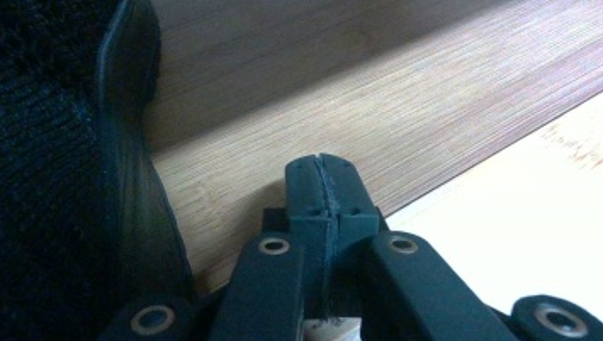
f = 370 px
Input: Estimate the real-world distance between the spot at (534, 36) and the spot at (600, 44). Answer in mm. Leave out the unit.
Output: 25
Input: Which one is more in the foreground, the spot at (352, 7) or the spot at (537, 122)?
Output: spot at (537, 122)
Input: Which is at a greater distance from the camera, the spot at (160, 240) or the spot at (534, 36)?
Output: spot at (534, 36)
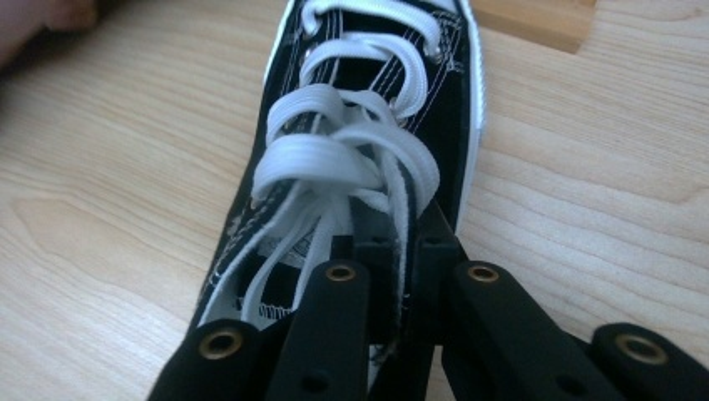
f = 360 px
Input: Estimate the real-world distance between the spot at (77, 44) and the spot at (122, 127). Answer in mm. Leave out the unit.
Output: 68
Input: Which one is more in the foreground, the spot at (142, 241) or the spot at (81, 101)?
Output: spot at (142, 241)
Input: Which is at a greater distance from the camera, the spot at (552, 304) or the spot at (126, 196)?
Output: spot at (126, 196)
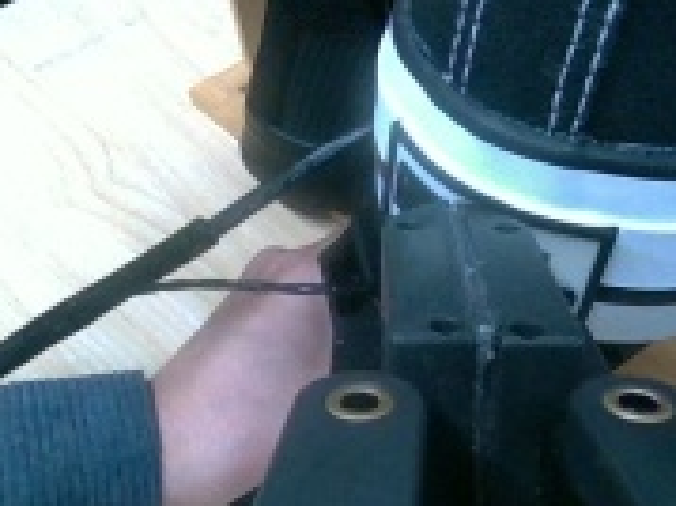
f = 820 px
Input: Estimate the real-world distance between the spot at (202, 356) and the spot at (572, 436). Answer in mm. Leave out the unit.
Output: 219
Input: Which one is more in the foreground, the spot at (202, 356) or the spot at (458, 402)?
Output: spot at (458, 402)
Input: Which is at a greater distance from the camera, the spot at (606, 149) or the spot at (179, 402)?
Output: spot at (179, 402)
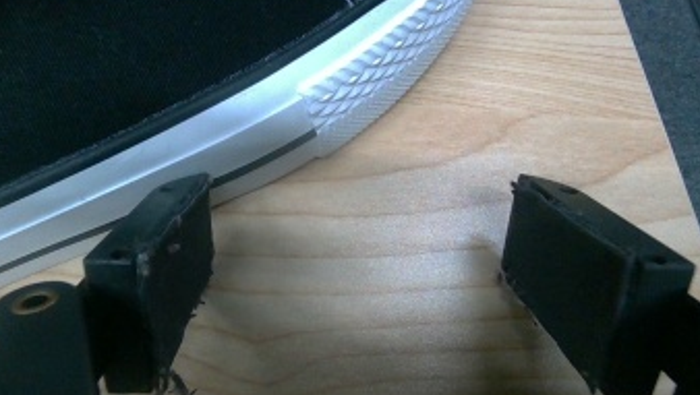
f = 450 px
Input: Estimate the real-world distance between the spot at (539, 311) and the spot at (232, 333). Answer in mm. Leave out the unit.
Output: 62
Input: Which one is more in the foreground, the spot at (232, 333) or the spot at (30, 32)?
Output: spot at (30, 32)
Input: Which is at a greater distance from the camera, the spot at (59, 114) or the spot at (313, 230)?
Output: spot at (313, 230)
